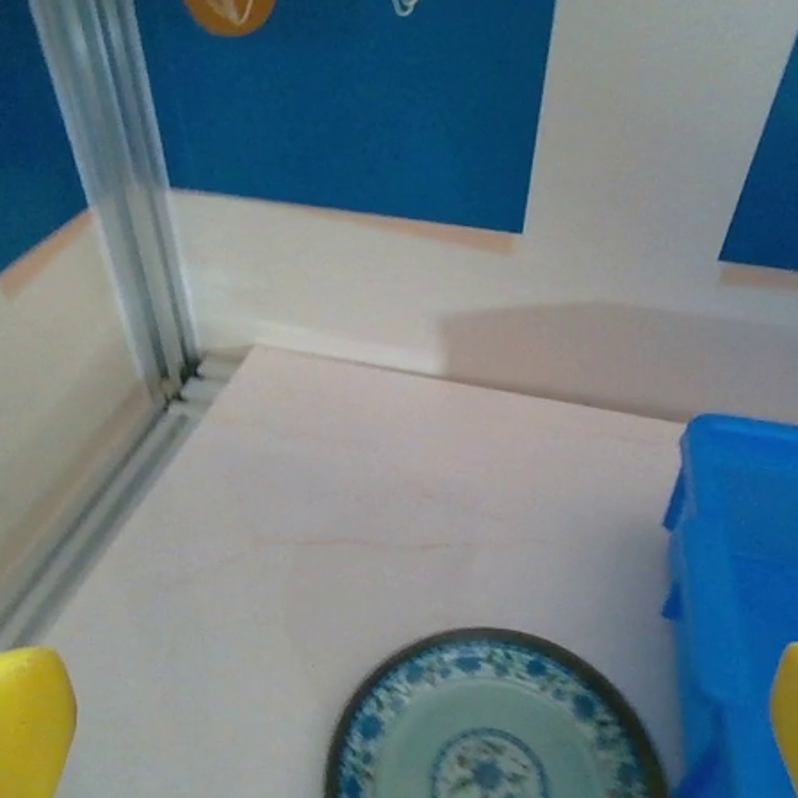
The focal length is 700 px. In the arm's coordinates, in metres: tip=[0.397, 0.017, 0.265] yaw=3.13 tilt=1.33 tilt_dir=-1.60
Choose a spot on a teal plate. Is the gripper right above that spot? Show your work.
Teal plate: at (497, 761)
Spot straight below the gripper: below the picture
Gap right in the picture ~ 0.051 m
Gap up in the picture ~ 0.099 m
Picture right, in the arm's axes = (cos(yaw), sin(yaw)) = (cos(3.13), sin(3.13)) = (-1.000, 0.012)
Picture up, in the arm's axes = (-sin(yaw), cos(yaw)) = (-0.012, -1.000)
Move = gap right * picture right + gap up * picture up = 0.051 * (-1.000, 0.012) + 0.099 * (-0.012, -1.000) = (-0.052, -0.098) m
New position = tip + move = (0.397, 0.017) + (-0.052, -0.098) = (0.345, -0.081) m
Distance to move = sqrt((-0.052)**2 + (-0.098)**2) = 0.111 m
Lined up (within 0.02 m)? 0.111 >= 0.02, so no
